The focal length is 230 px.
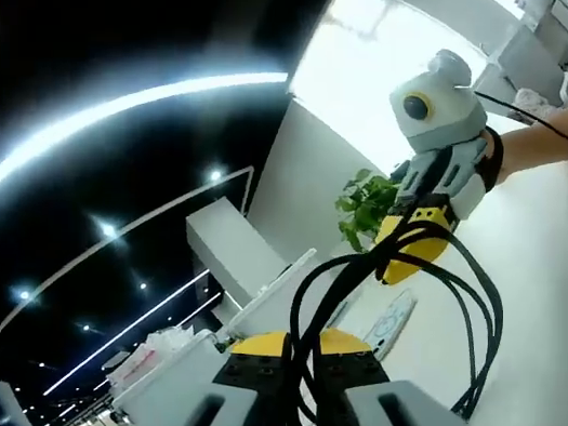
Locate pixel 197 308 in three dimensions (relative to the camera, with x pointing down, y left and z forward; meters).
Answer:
(2.415, 2.258, 5.188)

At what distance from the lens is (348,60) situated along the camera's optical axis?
81.18 inches

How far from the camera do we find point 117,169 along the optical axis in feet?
6.603

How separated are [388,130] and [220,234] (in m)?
2.567

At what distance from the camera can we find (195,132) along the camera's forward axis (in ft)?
8.285

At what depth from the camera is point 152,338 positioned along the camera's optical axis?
1.643 ft

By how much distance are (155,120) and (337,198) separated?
2491 mm

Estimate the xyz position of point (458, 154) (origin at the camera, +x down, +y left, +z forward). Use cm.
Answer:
(-4.8, -13.4, 13.6)

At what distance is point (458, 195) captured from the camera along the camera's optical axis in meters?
0.115

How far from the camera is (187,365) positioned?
1.639 ft

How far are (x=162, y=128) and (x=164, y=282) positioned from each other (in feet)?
11.223

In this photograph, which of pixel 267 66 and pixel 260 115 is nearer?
pixel 267 66

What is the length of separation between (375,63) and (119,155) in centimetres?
287.7

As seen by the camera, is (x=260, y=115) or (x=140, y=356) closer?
(x=140, y=356)

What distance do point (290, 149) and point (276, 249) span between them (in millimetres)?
2224

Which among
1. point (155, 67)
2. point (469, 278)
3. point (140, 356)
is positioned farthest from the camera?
point (155, 67)

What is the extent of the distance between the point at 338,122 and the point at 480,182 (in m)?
2.724

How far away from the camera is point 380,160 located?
2.391 metres

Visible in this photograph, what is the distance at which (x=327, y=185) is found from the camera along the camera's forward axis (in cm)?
311.6

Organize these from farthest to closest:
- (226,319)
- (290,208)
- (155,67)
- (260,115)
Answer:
1. (226,319)
2. (290,208)
3. (260,115)
4. (155,67)

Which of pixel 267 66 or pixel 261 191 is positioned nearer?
pixel 267 66

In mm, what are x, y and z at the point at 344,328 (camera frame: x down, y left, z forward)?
(326, -166, 570)

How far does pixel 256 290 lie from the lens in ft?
9.304
